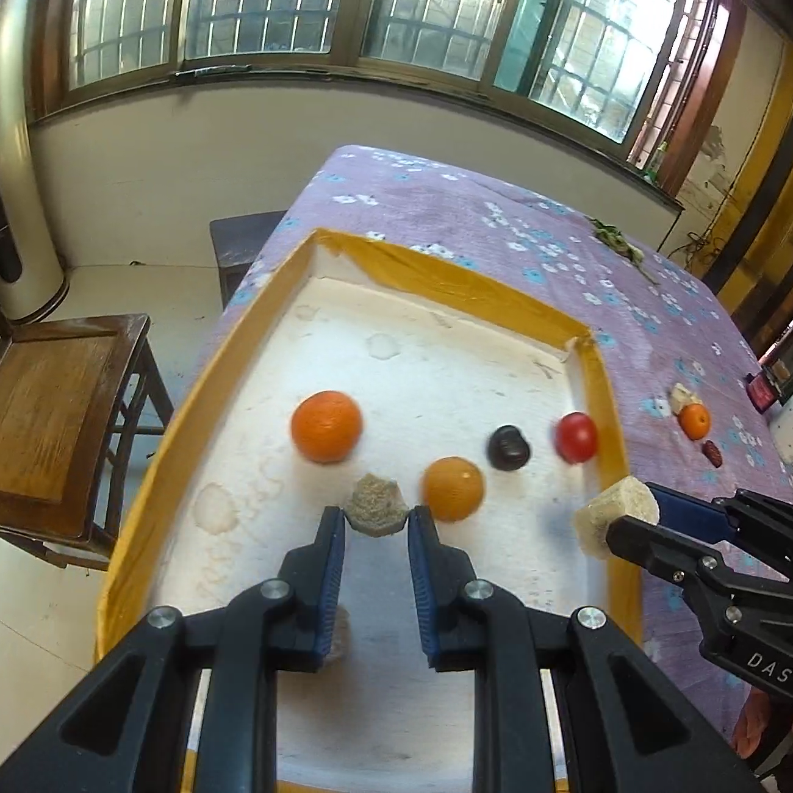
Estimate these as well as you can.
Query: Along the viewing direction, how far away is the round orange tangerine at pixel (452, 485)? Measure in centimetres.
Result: Close to 17.0 cm.
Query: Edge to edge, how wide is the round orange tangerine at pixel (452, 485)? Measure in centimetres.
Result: Somewhere near 3.0 cm.
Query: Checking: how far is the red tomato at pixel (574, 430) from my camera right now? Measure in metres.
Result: I'd estimate 0.214 m.
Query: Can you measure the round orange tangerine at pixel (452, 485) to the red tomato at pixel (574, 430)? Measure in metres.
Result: roughly 0.104 m
